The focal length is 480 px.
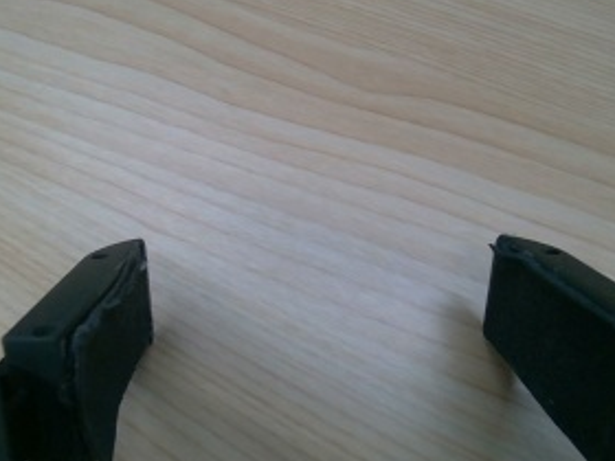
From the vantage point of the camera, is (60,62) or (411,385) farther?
(60,62)

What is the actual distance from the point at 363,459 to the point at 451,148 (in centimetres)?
8.4

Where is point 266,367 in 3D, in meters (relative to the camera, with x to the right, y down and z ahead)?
(-0.009, 0.030, 0.103)

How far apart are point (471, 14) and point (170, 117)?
0.106 metres

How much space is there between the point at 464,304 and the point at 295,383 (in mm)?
43

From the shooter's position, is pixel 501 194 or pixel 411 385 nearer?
pixel 411 385

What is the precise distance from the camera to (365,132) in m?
0.136

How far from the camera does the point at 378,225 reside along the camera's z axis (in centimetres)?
12.1

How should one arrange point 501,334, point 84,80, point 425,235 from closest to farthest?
point 501,334, point 425,235, point 84,80

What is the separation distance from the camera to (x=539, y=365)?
8.0 cm

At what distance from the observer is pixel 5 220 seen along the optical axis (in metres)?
0.117

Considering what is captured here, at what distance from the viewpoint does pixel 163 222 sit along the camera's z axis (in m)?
0.119

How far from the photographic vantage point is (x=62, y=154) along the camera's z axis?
0.417 ft

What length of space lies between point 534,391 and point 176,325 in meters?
0.072

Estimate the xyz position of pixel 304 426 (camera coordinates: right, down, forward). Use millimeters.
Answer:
(-1, 40, 98)

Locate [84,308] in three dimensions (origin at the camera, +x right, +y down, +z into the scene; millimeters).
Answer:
(-32, 11, 66)

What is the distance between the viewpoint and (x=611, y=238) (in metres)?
0.124

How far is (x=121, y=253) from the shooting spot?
8.3 centimetres

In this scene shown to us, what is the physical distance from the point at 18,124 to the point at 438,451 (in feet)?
0.448

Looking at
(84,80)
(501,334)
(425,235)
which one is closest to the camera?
(501,334)

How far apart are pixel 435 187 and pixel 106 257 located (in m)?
0.085

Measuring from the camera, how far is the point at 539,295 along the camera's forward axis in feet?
0.258
